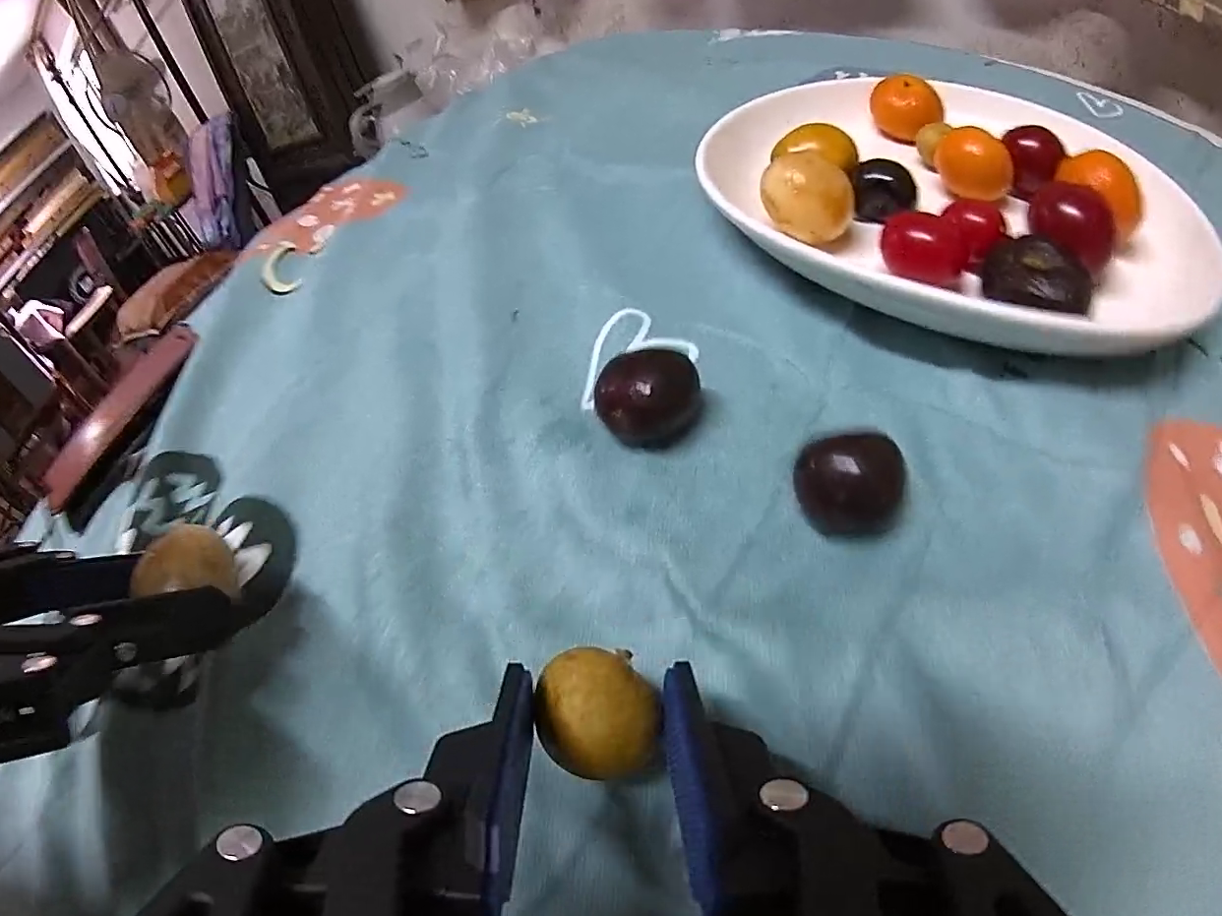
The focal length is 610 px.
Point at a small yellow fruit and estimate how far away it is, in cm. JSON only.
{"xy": [596, 711], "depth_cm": 11.4}
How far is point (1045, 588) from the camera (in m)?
0.13
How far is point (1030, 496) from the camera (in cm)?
14.1
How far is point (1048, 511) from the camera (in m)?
0.14
